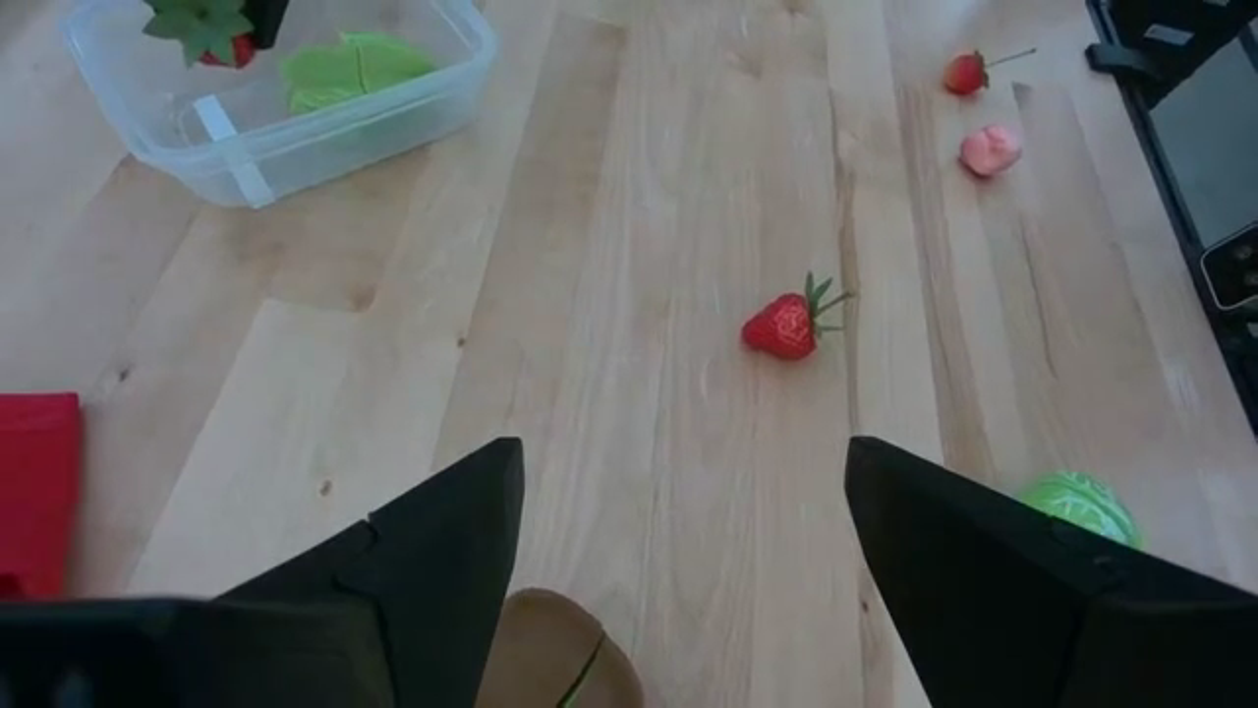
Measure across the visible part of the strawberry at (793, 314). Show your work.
Physical size ≈ 2.6 cm
Edge pixels: (780, 297), (815, 340)
Apparent size = √((815 - 780)² + (340 - 297)²) = 55 px
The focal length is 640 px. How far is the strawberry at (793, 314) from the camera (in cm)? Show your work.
Depth = focal length · physical size / apparent size = 640 · 2.6 / 55 = 30.3 cm
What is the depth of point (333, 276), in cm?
30.2
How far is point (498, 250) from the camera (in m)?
0.323
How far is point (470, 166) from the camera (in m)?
0.347
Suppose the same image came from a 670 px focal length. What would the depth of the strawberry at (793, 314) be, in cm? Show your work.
Depth = focal length · physical size / apparent size = 670 · 2.6 / 55 = 31.7 cm
